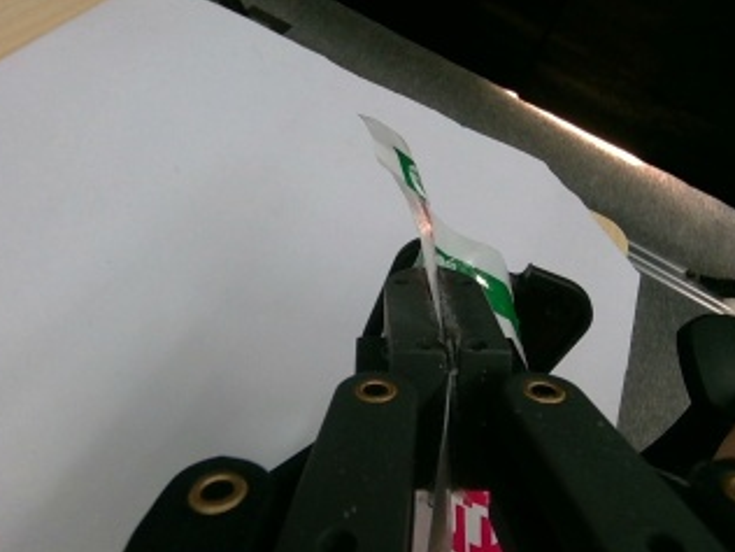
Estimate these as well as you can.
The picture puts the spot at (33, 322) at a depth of 286 mm.
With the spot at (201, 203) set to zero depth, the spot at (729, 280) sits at 942 mm.
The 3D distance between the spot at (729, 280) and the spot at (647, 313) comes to 266 mm.
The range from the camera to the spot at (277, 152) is 386 mm.
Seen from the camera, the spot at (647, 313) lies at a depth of 1241 mm.
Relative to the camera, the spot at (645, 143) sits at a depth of 1264 mm.
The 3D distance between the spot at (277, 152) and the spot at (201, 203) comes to 74 mm.
